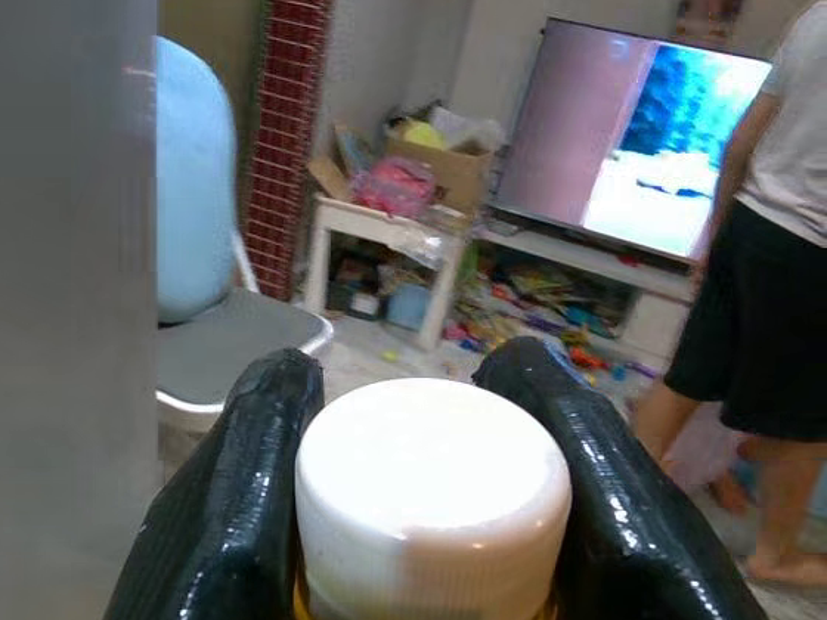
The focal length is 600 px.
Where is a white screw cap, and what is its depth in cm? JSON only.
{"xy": [433, 505], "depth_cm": 5.7}
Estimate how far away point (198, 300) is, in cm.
103.1
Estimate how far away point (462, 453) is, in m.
0.064
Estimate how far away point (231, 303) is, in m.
1.093
